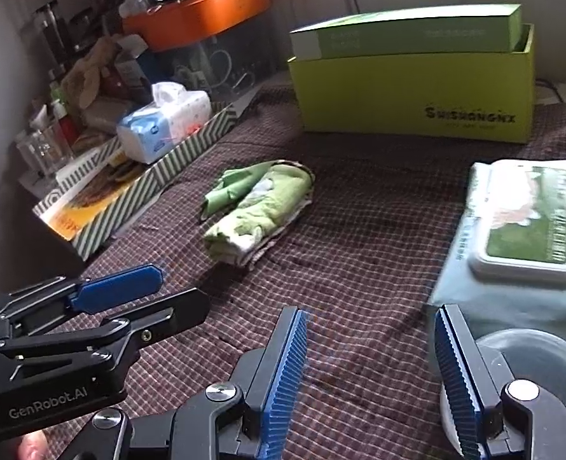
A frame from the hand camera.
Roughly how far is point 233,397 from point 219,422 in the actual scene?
0.7 centimetres
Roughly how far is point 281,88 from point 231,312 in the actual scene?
39.9 centimetres
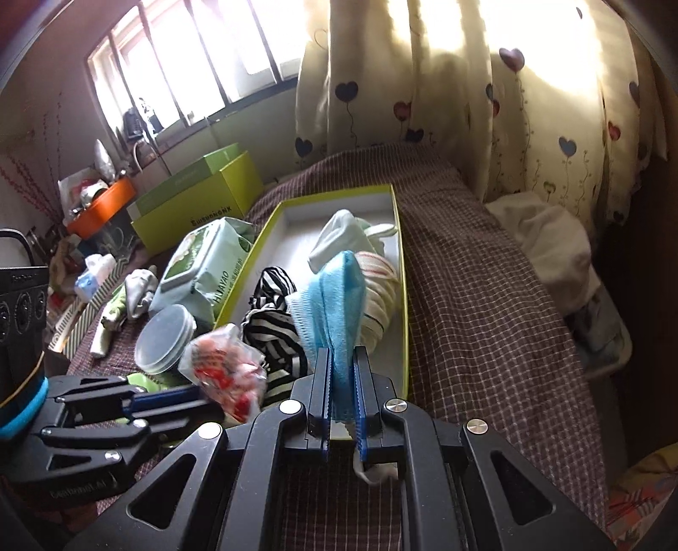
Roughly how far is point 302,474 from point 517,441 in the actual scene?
13.8 centimetres
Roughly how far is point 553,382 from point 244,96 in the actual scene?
72.3 centimetres
